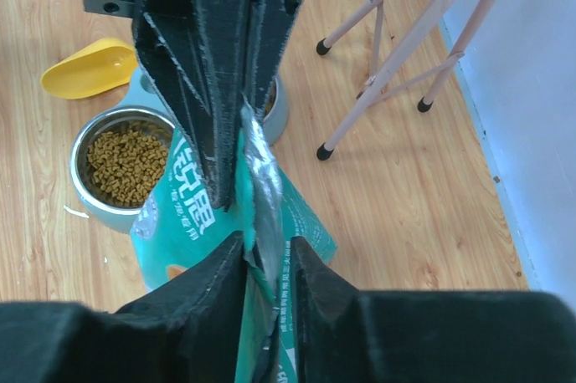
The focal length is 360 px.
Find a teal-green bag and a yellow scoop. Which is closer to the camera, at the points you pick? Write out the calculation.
Teal-green bag: at (180, 229), depth ≈ 18.8 cm
Yellow scoop: at (96, 70), depth ≈ 45.9 cm
Comparison: 18.8 < 45.9
Answer: teal-green bag
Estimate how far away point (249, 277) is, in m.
0.13
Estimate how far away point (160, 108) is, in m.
0.44
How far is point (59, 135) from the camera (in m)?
0.46
